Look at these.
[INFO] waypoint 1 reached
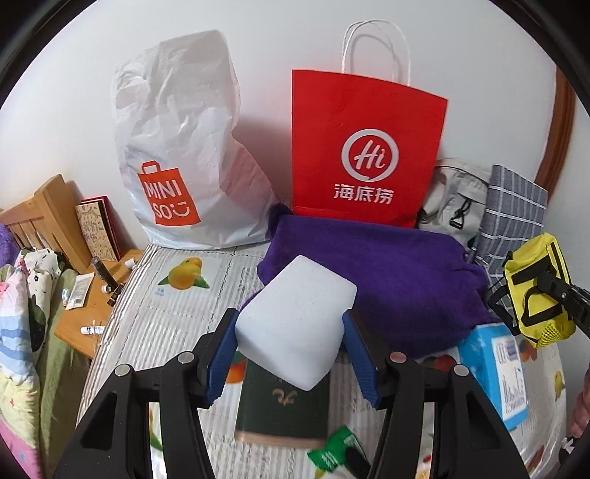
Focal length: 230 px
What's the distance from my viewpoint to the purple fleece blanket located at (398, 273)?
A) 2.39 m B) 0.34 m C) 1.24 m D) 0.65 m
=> B
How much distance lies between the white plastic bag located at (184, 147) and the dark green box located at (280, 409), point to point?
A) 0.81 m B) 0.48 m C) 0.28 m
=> C
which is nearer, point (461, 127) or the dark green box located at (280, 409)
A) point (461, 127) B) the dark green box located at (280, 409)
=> B
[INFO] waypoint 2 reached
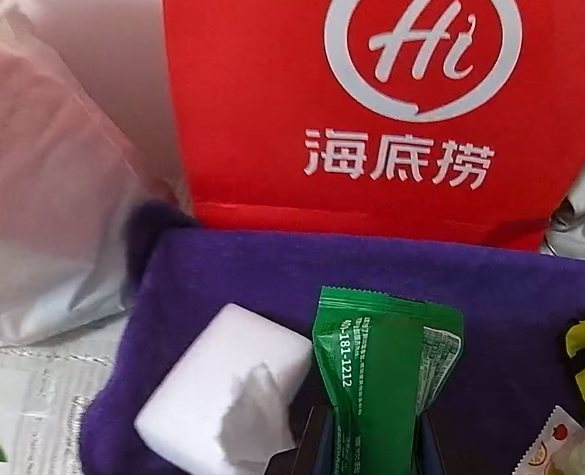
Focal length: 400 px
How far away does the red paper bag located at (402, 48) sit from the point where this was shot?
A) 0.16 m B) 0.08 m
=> A
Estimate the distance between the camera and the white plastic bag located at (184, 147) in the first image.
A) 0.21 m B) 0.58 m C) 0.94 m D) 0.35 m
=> A
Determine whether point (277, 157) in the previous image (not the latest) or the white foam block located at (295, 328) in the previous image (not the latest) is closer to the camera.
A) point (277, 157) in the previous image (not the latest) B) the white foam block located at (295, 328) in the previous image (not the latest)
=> B
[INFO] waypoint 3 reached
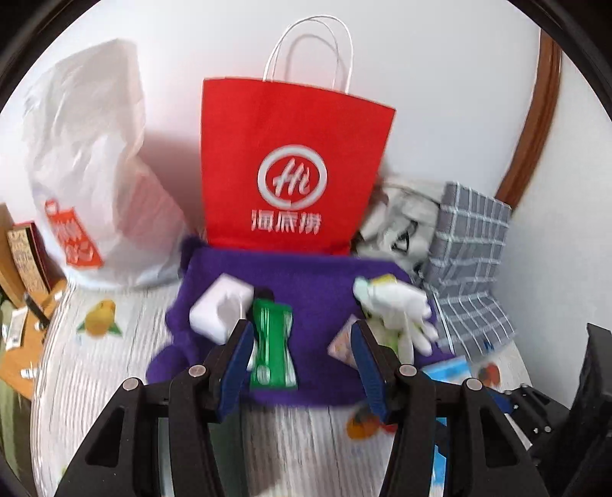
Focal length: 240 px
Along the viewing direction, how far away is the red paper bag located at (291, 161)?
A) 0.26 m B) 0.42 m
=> A
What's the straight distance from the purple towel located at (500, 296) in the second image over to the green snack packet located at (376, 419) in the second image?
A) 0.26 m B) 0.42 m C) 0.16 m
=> C
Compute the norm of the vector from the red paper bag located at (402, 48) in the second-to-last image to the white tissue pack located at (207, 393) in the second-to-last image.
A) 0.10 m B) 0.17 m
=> B
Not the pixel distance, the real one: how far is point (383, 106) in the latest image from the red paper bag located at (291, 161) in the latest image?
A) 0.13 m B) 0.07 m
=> A
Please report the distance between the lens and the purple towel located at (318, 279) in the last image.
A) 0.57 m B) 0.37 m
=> B
